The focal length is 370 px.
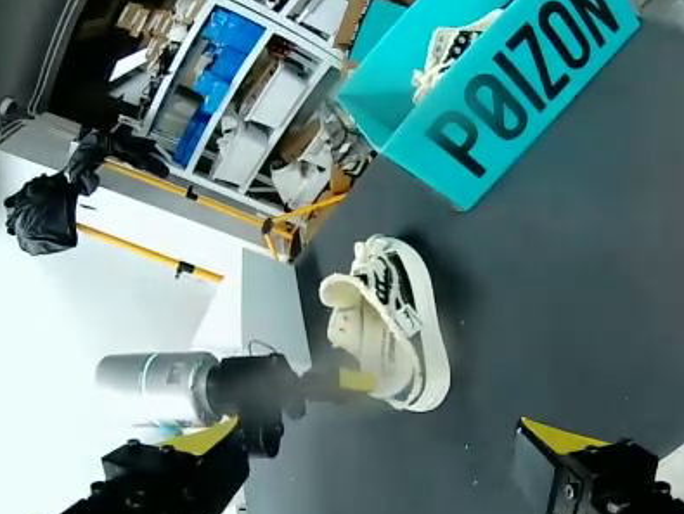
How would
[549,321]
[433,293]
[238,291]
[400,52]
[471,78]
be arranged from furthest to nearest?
[238,291]
[400,52]
[433,293]
[471,78]
[549,321]

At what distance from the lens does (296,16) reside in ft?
6.04

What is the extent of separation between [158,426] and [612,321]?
531mm

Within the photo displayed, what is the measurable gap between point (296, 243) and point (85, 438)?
1.88 meters

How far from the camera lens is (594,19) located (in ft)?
0.96

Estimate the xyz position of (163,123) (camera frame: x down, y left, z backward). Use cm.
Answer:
(-114.0, 150.3, -265.7)

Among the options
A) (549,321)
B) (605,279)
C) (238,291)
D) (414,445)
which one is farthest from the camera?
(238,291)

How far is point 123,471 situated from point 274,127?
2499mm

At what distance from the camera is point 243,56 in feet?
6.43

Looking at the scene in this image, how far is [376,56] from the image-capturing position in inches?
22.45

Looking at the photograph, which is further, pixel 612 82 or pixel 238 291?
pixel 238 291

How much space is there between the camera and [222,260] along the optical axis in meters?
2.57

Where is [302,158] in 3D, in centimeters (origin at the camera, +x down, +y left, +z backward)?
(-75.1, 31.0, -270.0)

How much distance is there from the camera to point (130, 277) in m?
1.98

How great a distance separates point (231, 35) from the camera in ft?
5.92

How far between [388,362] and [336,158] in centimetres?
187.2

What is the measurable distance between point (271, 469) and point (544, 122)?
0.78 m

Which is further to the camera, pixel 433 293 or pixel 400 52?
pixel 400 52

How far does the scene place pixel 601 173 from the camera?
312 mm

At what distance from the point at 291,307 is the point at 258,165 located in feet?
6.62

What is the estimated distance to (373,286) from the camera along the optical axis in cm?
42.8

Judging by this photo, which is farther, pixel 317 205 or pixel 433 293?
pixel 317 205

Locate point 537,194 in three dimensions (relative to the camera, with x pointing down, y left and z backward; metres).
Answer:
(-0.078, -0.224, -0.378)
